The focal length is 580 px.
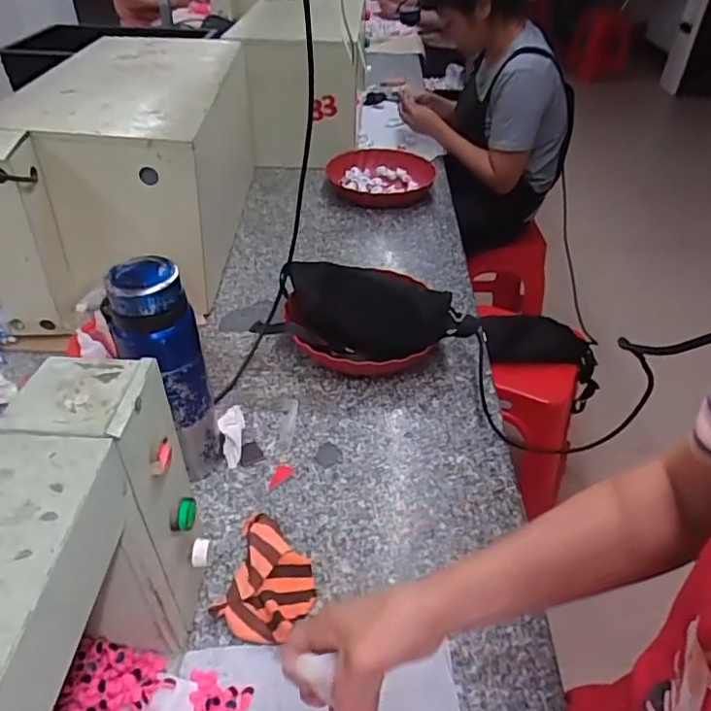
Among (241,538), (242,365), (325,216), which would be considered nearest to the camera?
(241,538)

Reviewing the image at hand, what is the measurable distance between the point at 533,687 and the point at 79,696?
40.2 centimetres

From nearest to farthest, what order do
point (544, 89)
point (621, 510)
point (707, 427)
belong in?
1. point (707, 427)
2. point (621, 510)
3. point (544, 89)

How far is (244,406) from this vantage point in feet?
2.612

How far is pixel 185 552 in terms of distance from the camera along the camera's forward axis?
540 mm

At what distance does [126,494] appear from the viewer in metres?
0.395

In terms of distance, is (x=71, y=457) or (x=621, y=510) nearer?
(x=71, y=457)

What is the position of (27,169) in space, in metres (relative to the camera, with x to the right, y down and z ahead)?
(-0.436, -0.248, 0.768)

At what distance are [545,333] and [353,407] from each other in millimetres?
639

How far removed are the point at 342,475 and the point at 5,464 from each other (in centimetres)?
41.9

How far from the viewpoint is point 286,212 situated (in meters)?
1.233

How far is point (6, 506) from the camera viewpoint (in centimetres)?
32.7

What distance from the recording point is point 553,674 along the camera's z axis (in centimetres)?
54.5

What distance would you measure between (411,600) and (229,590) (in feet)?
0.840

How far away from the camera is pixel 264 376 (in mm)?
844

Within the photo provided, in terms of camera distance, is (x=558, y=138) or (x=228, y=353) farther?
(x=558, y=138)

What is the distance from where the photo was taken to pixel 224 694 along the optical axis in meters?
0.516

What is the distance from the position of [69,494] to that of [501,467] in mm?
529

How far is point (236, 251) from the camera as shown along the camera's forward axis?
1.105 meters

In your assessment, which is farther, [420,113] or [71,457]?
[420,113]

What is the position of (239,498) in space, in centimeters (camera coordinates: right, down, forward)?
(-13.7, 17.0, 68.3)

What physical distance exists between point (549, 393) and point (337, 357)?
602mm

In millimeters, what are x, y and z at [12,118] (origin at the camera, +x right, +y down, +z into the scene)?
(-460, -318, 773)
